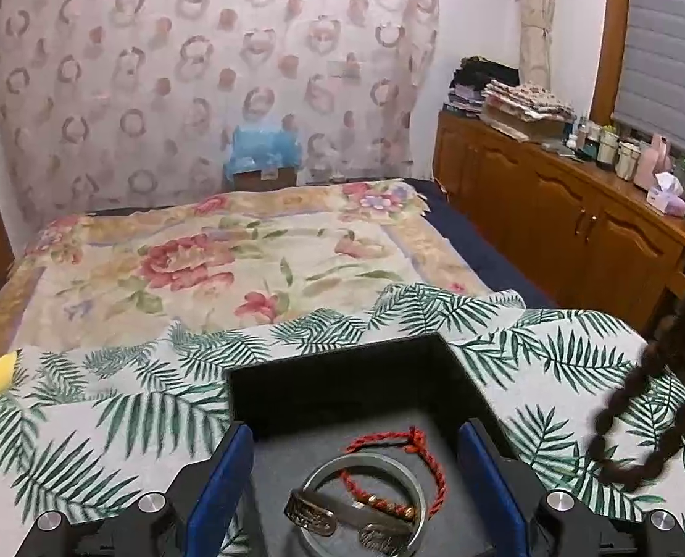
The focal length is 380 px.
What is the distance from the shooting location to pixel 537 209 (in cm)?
142.9

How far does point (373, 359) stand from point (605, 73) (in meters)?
1.94

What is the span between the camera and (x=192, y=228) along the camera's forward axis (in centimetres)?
109.1

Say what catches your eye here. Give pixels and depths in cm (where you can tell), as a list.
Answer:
- red cord bracelet [434, 465]
- floral bedspread [233, 268]: 92.0 cm
- leaf-print cloth [110, 415]: 22.0 cm
- black open box [345, 360]: 20.8 cm
- wooden cabinet [572, 218]: 124.5 cm
- silver cuff [317, 512]

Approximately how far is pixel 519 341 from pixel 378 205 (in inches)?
39.57

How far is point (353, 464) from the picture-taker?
0.20 meters

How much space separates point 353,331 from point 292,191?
0.78 m

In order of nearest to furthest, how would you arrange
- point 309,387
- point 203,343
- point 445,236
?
1. point 309,387
2. point 203,343
3. point 445,236

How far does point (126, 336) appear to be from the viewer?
26.99 inches

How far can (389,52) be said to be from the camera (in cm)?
171.7

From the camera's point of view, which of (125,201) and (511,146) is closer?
(511,146)

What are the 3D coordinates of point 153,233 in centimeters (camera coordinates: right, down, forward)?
(-58.0, -15.5, 106.9)

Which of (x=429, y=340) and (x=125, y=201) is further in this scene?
(x=125, y=201)

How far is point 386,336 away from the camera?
1.975 feet

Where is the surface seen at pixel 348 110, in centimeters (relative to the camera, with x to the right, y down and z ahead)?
(2.4, -88.5, 185.4)

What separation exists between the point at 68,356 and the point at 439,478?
26.40 inches

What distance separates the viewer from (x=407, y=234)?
1.11m

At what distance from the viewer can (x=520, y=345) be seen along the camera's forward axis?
30.0cm
